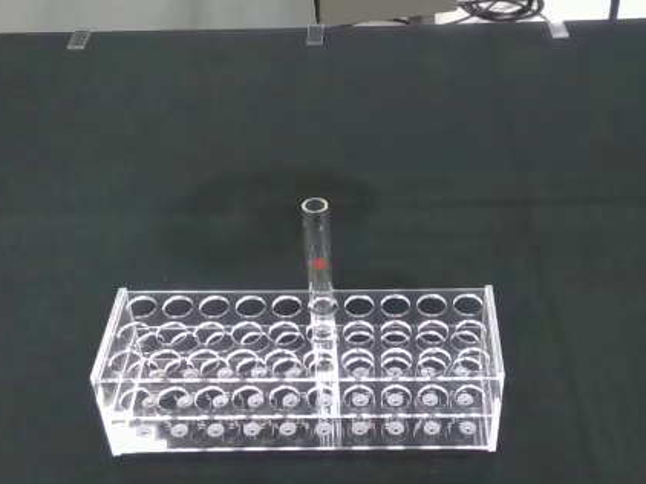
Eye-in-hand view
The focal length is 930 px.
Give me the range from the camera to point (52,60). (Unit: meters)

1.017 m.

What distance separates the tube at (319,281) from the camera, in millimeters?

608 mm.

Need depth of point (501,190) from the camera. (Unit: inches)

32.3 in.

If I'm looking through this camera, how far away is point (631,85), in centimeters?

94.6 cm.

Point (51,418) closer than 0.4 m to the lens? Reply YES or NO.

NO.

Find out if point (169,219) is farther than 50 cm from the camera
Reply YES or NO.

YES.

